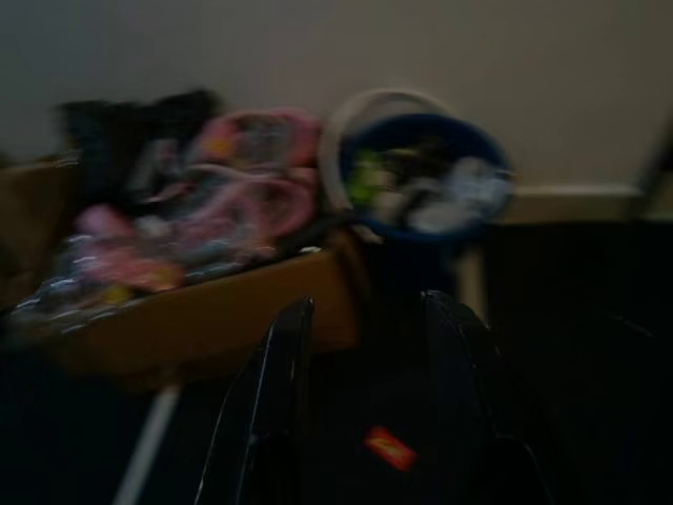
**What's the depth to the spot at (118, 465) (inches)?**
approximately 31.8 in

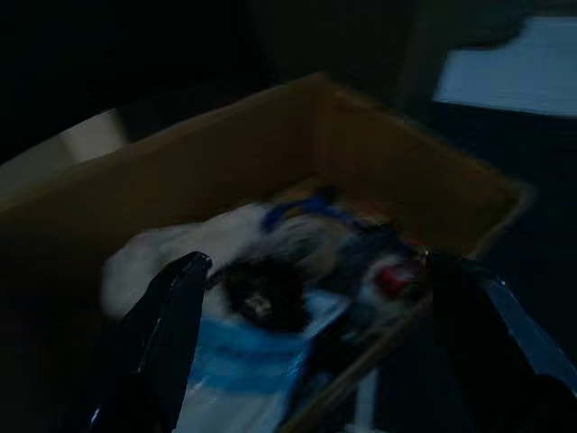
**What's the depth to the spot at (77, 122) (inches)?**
approximately 19.2 in

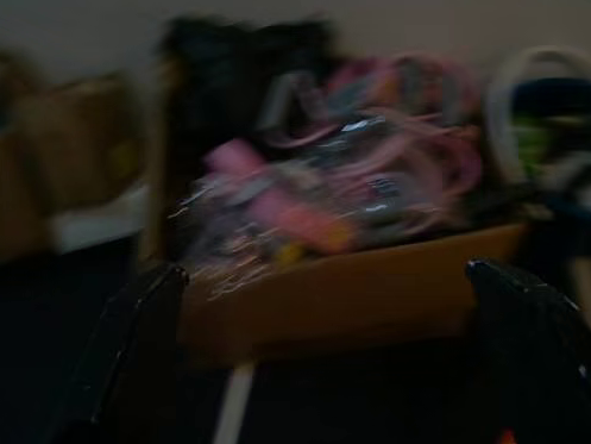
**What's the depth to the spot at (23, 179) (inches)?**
approximately 33.5 in

